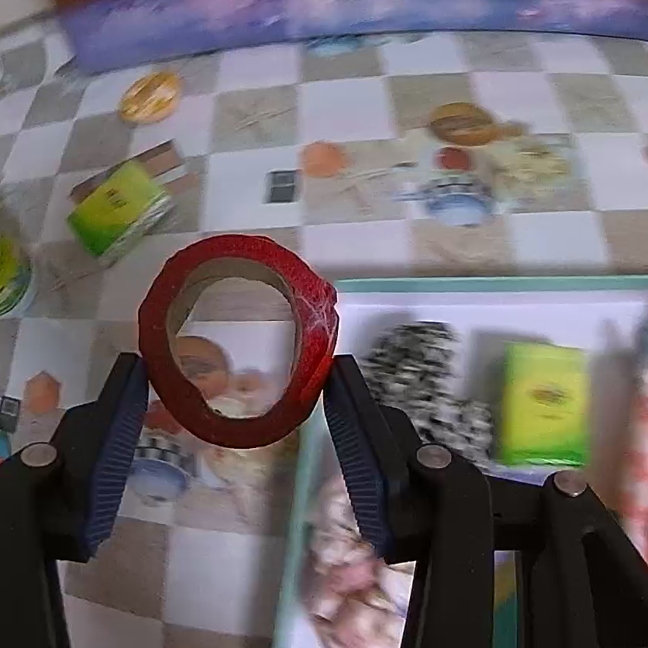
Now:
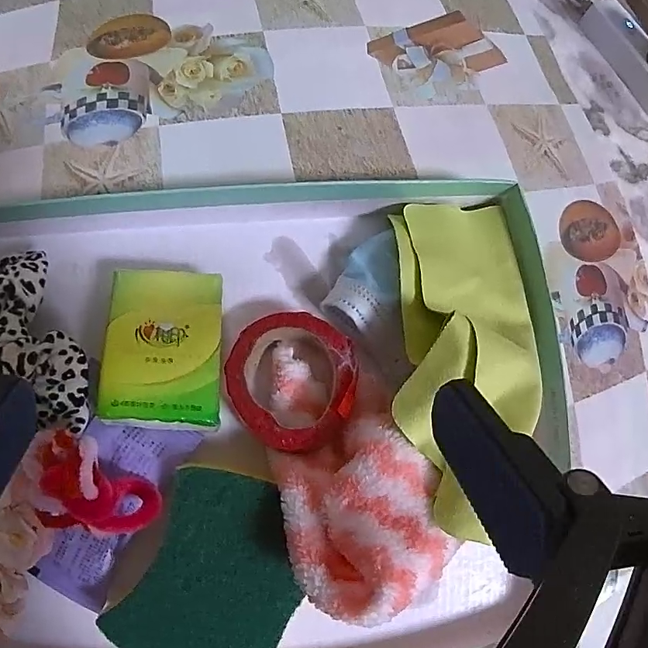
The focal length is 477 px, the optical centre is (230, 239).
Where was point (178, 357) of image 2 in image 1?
[561, 414]
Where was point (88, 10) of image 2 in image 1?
[415, 91]
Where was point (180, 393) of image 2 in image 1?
[564, 442]
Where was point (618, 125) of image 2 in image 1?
out of view
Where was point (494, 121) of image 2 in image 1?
out of view
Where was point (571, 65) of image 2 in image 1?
out of view
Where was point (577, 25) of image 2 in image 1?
out of view
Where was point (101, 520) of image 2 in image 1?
hidden
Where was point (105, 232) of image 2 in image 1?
[481, 308]
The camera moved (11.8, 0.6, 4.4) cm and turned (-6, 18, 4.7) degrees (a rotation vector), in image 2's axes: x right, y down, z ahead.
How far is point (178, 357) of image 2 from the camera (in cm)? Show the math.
Match in image 1: (561, 414)
Lens distortion: too large to triangulate
Depth ≈ 17.6 cm
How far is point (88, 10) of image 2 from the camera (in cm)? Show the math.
Match in image 1: (415, 91)
Lens distortion: too large to triangulate
Depth ≈ 28.4 cm
